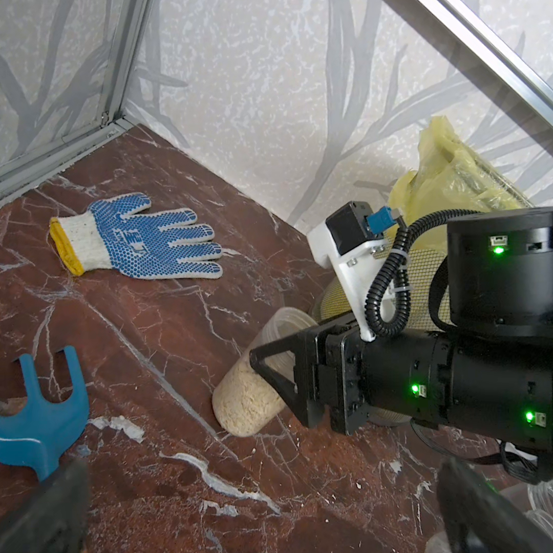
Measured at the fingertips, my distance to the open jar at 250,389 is 22.9 centimetres.
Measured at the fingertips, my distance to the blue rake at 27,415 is 23.6 centimetres.
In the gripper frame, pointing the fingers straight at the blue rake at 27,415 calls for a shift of 17.3 centimetres to the left and 10.5 centimetres down.
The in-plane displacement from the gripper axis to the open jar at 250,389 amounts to 1.5 centimetres to the left and 13.8 centimetres down.
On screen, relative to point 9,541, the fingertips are higher.
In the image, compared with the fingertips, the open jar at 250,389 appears higher.
